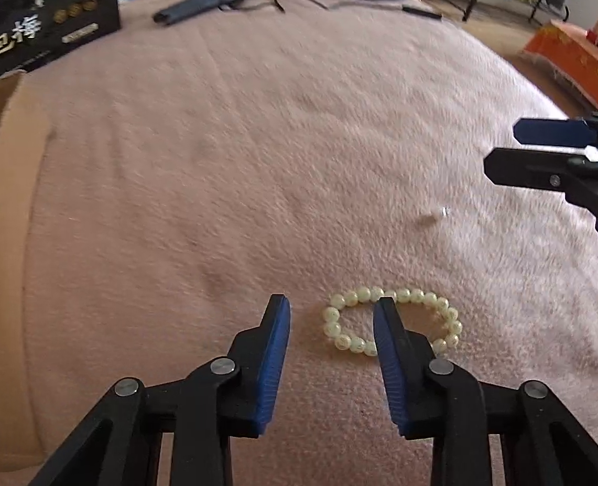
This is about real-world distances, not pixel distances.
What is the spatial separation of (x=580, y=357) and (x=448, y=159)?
0.589ft

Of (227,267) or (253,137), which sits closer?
(227,267)

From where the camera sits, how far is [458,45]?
0.343 m

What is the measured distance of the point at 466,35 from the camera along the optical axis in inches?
15.03

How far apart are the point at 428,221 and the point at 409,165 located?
45mm

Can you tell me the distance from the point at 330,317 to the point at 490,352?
0.094 m

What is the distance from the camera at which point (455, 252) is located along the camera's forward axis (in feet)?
0.587

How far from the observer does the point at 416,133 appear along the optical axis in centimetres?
22.8

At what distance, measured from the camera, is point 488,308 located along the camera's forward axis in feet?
0.529

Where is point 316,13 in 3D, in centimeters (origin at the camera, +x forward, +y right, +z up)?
(33.7, 1.6, 29.1)

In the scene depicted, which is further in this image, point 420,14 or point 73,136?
point 420,14

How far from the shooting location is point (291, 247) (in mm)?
171

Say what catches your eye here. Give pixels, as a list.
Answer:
- bead bracelet (377,293)

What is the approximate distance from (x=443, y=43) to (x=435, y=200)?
0.289 meters

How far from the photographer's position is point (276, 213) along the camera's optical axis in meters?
0.181

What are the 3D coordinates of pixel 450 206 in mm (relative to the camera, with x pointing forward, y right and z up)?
(197, 101, 24)

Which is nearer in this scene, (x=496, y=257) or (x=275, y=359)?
(x=275, y=359)

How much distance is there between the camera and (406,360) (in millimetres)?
77
